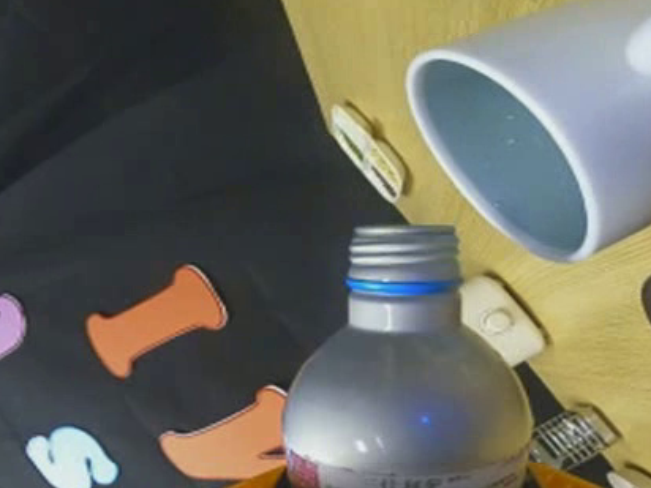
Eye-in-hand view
1. Work out whether pixel (119, 234) or pixel (447, 382) is the more distant one.
Pixel (119, 234)
2. Find the distance between pixel (405, 274) and the camera. I need it in cm. Round it.
Approximately 11 cm
3. What is the depth value of pixel (466, 485), in cm? Round it.
Approximately 10 cm
4. Guess how far pixel (432, 406) is from the lens. I need it in cm. Round it.
Approximately 10 cm
5. What's the 3D distance pixel (405, 274) to pixel (432, 406), in cm? Round it.
Approximately 3 cm
